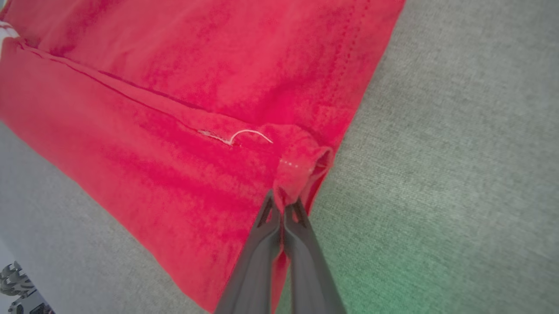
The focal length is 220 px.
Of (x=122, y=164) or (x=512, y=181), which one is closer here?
(x=512, y=181)

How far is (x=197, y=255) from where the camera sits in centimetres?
11.4

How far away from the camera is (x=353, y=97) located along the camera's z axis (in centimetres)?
11.1

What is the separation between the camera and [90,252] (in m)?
0.14

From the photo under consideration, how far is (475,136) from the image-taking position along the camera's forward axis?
0.10 m

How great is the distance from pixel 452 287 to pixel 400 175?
53mm

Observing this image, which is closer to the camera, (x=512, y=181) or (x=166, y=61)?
(x=512, y=181)

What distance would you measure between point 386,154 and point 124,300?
178mm

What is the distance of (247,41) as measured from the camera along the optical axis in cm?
12.7

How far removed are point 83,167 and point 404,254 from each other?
19.7cm

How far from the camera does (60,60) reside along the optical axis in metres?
0.16

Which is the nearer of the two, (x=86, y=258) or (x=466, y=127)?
(x=466, y=127)

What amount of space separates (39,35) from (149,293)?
0.22m

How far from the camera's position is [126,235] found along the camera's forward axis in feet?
0.44

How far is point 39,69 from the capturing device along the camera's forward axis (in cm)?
16.1

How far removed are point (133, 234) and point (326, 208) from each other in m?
0.12

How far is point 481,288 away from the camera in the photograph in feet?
0.29

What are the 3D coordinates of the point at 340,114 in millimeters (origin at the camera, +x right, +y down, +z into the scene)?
(32, -21, 110)

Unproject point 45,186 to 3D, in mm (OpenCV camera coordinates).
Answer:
(-182, 23, 161)

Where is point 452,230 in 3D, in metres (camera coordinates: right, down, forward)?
(0.079, 0.033, 0.095)

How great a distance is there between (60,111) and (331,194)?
19.6cm
